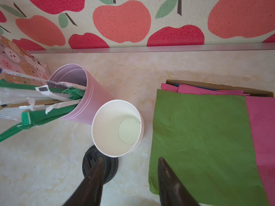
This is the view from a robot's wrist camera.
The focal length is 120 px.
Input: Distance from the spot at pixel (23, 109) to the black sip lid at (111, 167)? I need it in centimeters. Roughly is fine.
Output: 22 centimeters
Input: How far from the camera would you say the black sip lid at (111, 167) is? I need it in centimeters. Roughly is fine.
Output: 29 centimeters
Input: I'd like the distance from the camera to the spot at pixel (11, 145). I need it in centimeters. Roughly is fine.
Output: 38 centimeters
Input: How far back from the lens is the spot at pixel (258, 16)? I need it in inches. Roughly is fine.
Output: 12 inches
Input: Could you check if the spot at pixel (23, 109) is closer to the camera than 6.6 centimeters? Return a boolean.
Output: false
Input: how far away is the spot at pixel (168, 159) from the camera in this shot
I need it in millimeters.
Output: 249 millimeters
